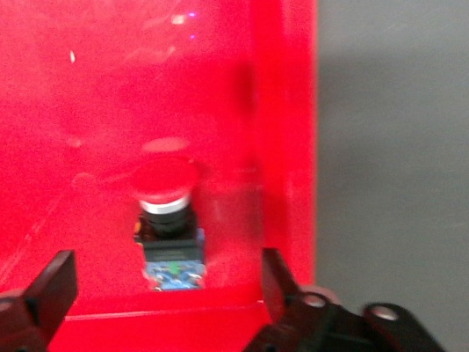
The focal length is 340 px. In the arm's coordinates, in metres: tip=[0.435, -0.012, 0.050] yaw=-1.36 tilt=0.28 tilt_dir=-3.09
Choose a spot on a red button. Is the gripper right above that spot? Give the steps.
Red button: pixel (168, 184)
Going straight down, the gripper lands at: (175, 238)
Error right in the image ~ -0.004 m
Error up in the image ~ 0.028 m
Image right, in the arm's axes = (cos(yaw), sin(yaw)) = (cos(-1.36), sin(-1.36)) = (0.209, -0.978)
Image up, in the arm's axes = (-sin(yaw), cos(yaw)) = (0.978, 0.209)
Move = error right * image right + error up * image up = -0.004 * (0.209, -0.978) + 0.028 * (0.978, 0.209) = (0.027, 0.010) m
Target = tip + move = (0.435, -0.012) + (0.027, 0.010) = (0.462, -0.002) m
Length of the move = sqrt(0.027**2 + 0.010**2) = 0.029 m
Lined up (within 0.02 m)? 0.029 >= 0.02, so no
